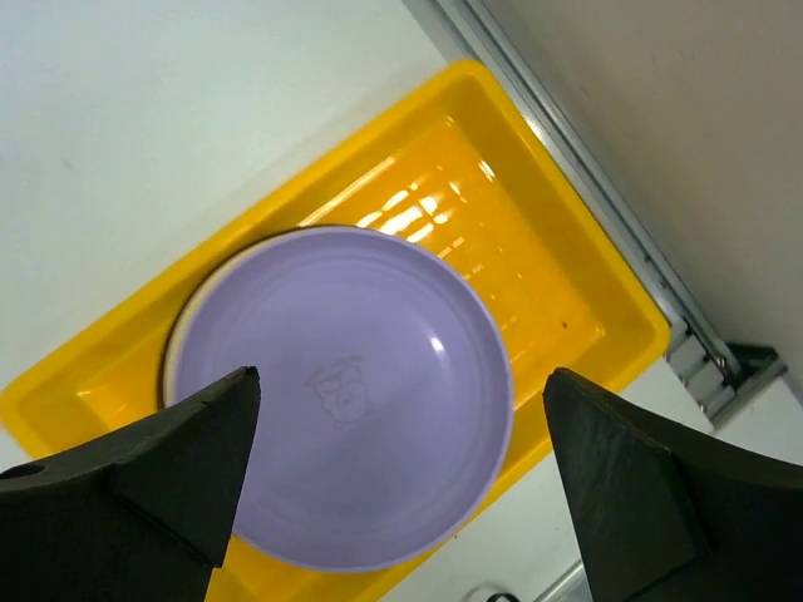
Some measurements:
Measure the gap from the fingertips to the yellow plastic bin at (x=538, y=252). Answer in cm. The yellow plastic bin at (x=538, y=252) is 26.4 centimetres away.
How far must the fingertips go to be at the lilac plate at (x=338, y=401) (cm)? roughly 15.2 centimetres
